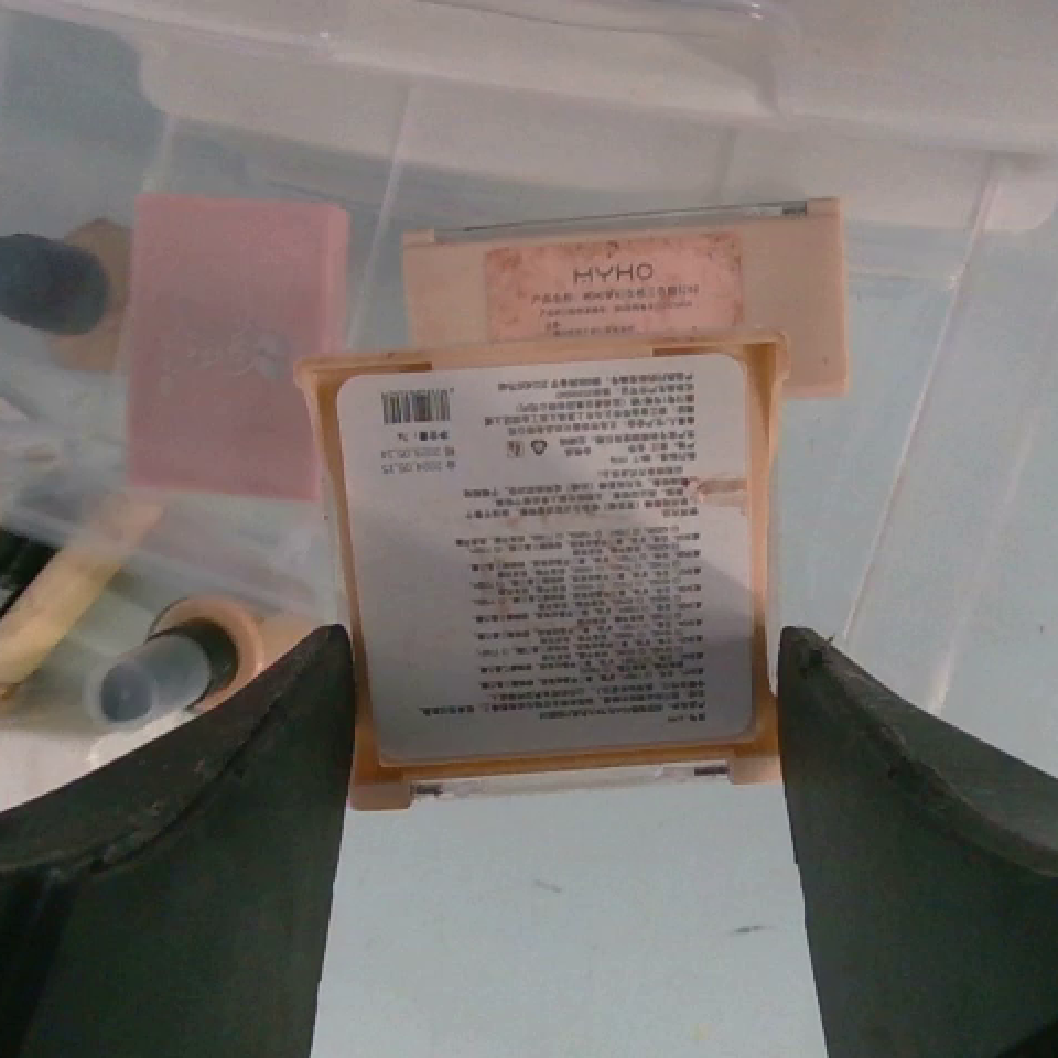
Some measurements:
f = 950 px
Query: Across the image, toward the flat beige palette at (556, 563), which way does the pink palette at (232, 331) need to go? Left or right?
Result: right
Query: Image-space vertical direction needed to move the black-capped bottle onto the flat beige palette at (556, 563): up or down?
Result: down
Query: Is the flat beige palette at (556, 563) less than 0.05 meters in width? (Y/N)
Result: N
